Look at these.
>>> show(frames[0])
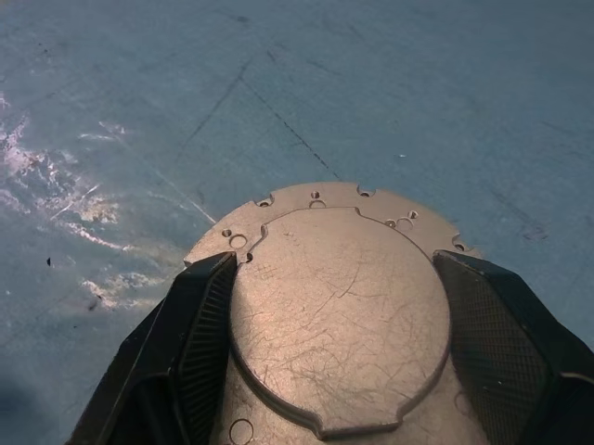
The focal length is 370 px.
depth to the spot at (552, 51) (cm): 22.0
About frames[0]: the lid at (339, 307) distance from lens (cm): 8.9
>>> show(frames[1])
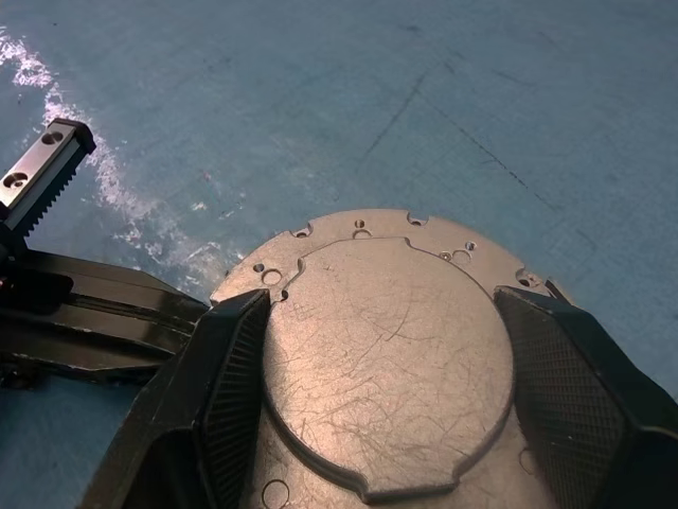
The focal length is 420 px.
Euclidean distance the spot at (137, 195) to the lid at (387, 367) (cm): 15.9
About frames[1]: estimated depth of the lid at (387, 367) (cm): 8.8
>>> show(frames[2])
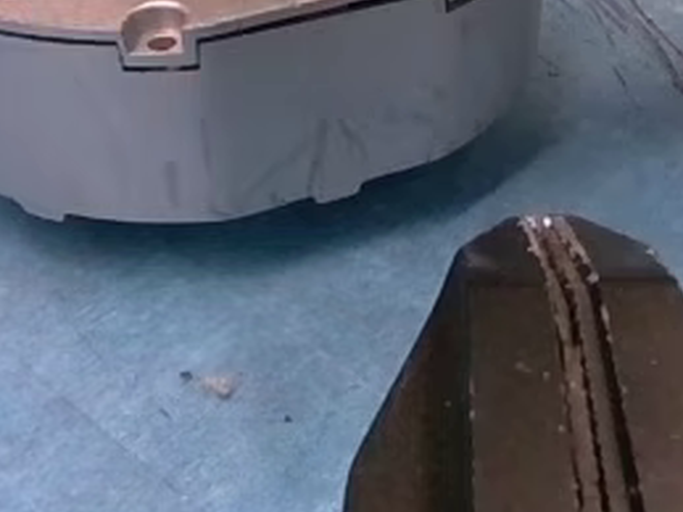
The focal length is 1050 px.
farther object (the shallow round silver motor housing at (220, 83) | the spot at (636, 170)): spot at (636, 170)
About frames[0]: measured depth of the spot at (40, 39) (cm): 23.2
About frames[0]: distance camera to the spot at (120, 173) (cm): 17.4
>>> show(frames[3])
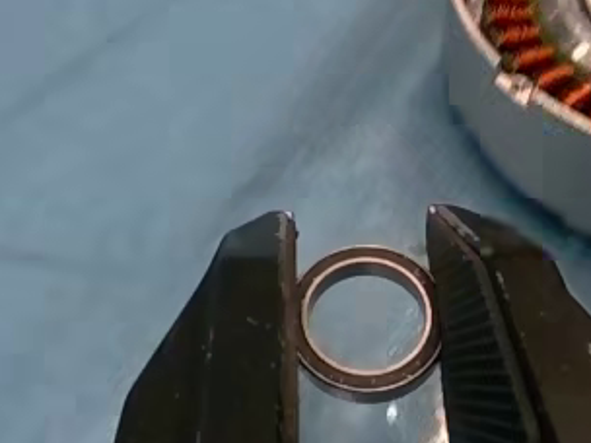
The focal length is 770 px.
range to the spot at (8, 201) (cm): 15.0
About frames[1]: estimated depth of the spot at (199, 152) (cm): 21.0
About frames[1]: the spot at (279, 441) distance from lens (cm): 8.4
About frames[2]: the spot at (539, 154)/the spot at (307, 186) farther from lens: spot at (539, 154)
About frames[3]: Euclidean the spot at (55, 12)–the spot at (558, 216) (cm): 12.2
